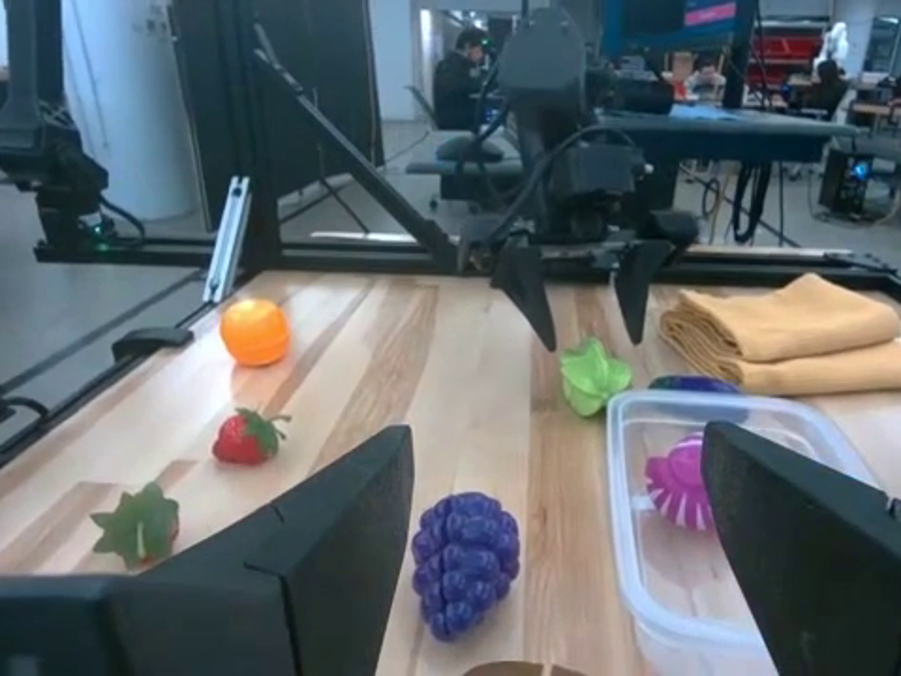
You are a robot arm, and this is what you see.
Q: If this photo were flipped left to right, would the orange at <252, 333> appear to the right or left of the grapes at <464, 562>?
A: right
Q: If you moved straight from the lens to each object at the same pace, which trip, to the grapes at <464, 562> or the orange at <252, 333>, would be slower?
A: the orange
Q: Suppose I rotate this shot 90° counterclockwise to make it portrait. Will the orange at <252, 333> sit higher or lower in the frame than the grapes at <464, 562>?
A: lower
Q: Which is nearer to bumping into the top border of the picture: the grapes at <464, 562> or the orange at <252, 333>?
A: the orange
